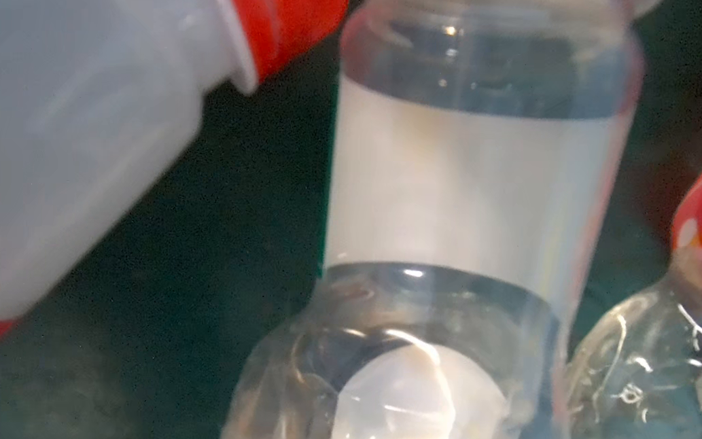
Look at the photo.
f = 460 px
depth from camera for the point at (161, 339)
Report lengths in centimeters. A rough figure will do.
around 9 cm

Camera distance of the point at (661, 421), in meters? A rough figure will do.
around 0.08 m

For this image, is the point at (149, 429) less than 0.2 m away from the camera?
yes

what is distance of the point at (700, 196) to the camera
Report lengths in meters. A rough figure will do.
around 0.10 m

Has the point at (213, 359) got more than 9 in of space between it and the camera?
no

